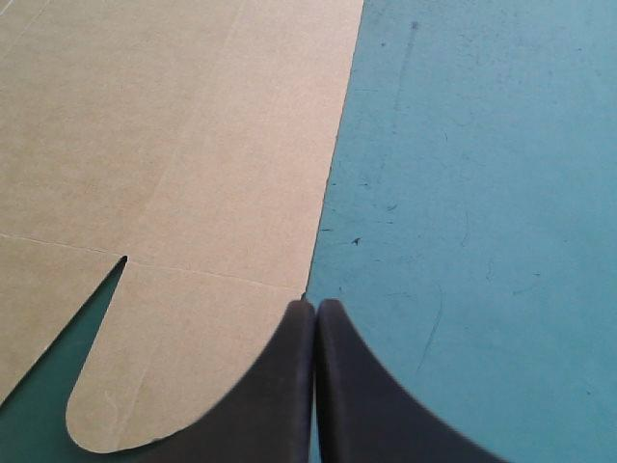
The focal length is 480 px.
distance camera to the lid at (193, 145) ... 312 millimeters.
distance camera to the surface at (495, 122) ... 339 millimeters.
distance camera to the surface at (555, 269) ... 275 millimeters.
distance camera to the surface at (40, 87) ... 331 millimeters.
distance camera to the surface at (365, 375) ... 84 millimeters.
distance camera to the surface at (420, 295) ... 262 millimeters.
